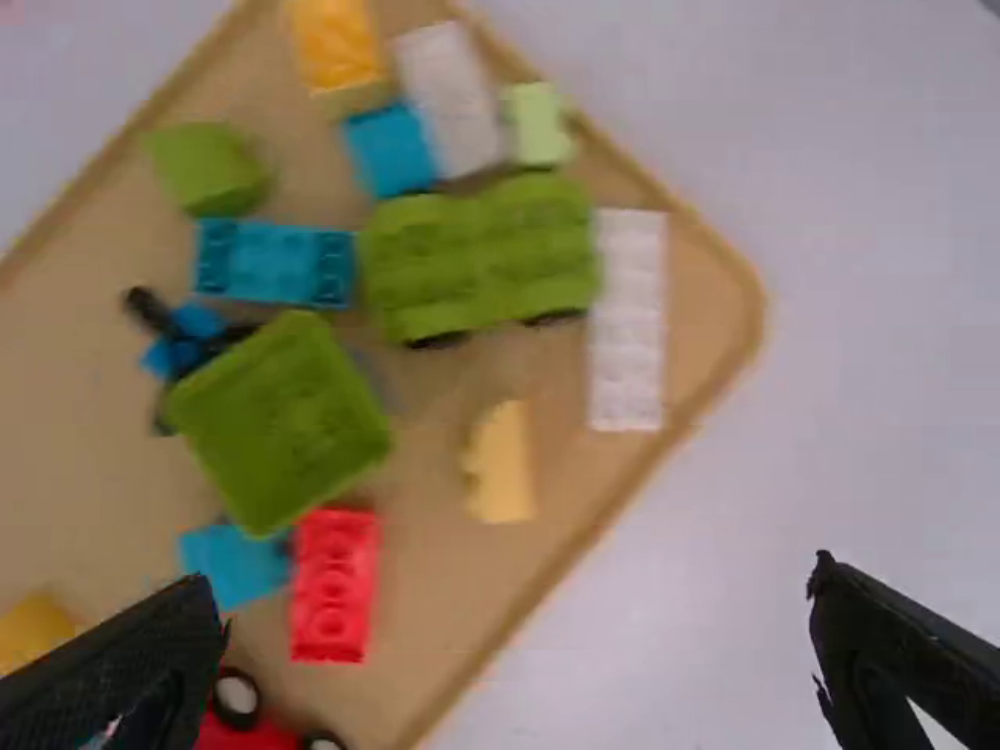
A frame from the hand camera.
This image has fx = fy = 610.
Packing a shelf left to right in the order shown in the photo, does the small yellow curved block at 502,464 go in before or after the green box-like block at 282,422?
After
If the green box-like block at 282,422 were mistakenly moved to exactly where the small yellow curved block at 502,464 is, would it shift to the left or right?
Right
If this photo were flipped vertically, would the red brick at 333,583 appear on the right or left side of the gripper?
Left
